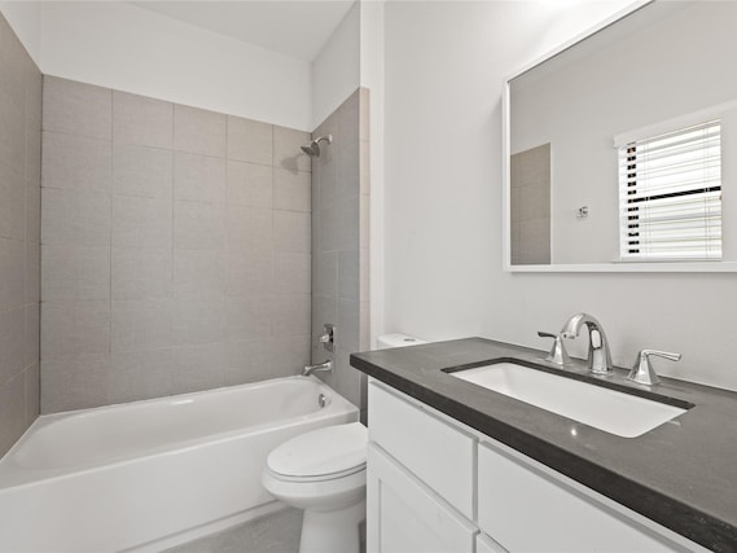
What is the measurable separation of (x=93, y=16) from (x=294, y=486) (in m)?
2.55

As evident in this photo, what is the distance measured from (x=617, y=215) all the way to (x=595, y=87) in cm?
37

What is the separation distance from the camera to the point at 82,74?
195 centimetres

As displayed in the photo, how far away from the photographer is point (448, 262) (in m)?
1.54

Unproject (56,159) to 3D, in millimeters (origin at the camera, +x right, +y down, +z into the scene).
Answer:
(-1598, -597, 1888)

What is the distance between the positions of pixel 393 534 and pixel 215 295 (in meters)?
1.77

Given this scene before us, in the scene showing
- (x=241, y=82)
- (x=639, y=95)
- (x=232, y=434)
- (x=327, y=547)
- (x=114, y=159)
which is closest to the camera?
(x=639, y=95)

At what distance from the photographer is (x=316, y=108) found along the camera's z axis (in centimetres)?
255

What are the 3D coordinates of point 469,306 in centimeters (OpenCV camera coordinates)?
(40, 12, 144)

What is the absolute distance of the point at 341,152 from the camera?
216 centimetres

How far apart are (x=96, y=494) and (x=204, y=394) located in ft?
2.58

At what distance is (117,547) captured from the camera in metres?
1.44

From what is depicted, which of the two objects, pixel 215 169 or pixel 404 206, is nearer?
pixel 404 206

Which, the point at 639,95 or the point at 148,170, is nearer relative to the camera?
the point at 639,95

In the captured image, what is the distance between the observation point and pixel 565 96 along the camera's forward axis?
1.09 m

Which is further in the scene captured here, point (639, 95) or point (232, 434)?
point (232, 434)

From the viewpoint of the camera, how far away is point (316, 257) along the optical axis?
8.24 ft

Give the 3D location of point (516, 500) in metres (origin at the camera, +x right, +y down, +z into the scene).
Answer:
(0.25, 0.38, 0.61)

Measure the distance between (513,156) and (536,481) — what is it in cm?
102

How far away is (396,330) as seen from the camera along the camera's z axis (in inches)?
75.7

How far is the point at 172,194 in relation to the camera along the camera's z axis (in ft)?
7.10

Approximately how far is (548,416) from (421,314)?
108 centimetres

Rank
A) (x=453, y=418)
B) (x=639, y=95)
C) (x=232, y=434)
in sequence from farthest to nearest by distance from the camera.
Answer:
(x=232, y=434)
(x=639, y=95)
(x=453, y=418)
